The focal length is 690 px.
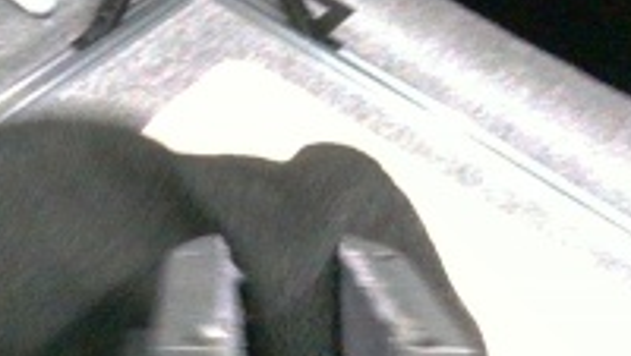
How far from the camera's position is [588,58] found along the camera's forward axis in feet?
4.754

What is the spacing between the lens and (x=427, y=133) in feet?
4.313

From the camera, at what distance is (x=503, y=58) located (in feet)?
4.899

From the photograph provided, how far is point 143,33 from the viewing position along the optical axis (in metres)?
1.312

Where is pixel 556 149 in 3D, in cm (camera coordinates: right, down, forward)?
(44.2, -4.8, 136.0)

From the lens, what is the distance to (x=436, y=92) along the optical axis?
139.2 centimetres

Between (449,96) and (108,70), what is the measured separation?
651mm

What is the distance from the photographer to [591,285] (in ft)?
1.569

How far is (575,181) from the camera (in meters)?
1.320

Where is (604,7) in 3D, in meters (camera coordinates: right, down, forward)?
(0.519, -0.306, 1.369)

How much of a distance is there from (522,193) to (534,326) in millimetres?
859

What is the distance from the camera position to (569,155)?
4.455ft

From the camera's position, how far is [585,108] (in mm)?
1445

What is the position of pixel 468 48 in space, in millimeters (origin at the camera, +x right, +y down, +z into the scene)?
(305, -260, 1492)
